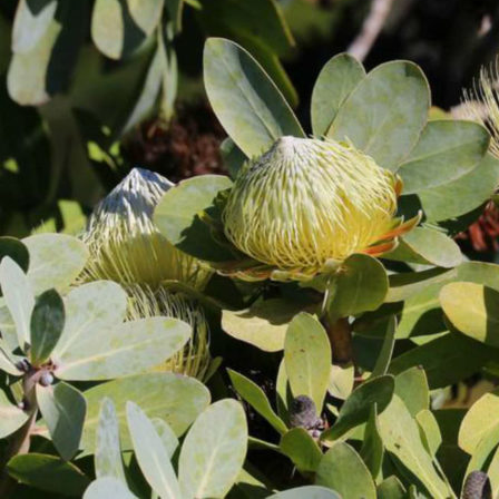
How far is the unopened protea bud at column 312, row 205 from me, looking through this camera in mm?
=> 938
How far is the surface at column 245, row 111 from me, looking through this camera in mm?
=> 1008
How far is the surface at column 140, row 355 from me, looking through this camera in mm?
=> 922
